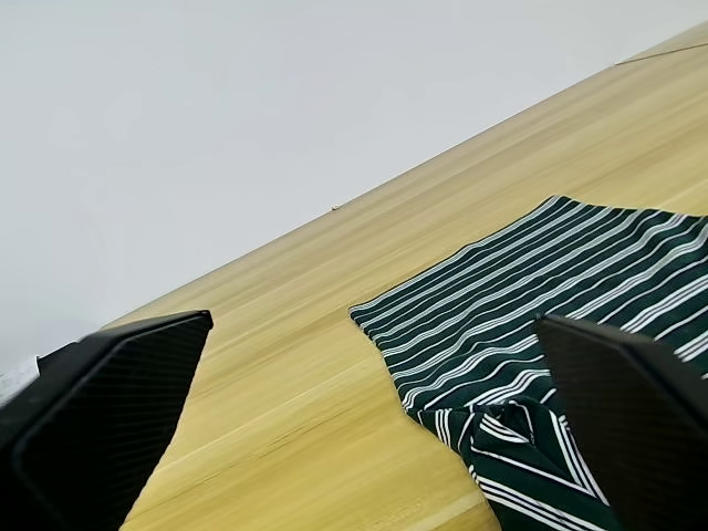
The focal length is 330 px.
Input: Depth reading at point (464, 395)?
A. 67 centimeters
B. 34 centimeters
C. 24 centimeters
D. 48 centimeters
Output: C.
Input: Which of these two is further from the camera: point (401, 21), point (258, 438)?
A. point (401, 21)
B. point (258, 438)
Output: A.
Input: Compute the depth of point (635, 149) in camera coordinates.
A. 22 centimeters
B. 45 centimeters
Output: B.
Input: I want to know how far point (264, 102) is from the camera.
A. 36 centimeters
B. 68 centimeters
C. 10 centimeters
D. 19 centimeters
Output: B.
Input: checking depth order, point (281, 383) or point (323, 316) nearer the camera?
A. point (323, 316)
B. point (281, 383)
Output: B.
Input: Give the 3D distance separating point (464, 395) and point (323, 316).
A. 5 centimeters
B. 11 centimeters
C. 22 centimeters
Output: C.
